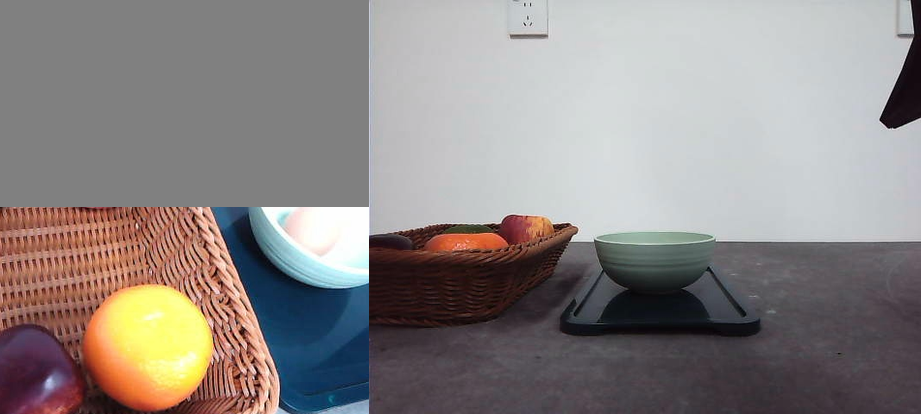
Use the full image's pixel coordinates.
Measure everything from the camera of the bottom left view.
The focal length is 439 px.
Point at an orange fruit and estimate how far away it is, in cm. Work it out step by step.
Location: (148, 348)
Edges: (103, 302), (193, 392)
Size in the image = √((193 - 103)² + (392 - 302)²) = 127 px
Actual size ≈ 7.4 cm
Depth = focal length × actual size / size in the image = 439 × 7.4 / 127 = 25.6 cm
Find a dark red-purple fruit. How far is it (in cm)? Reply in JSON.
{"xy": [19, 382], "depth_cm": 21.9}
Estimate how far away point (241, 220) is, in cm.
37.4
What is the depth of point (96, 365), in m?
0.251
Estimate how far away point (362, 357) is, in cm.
34.1
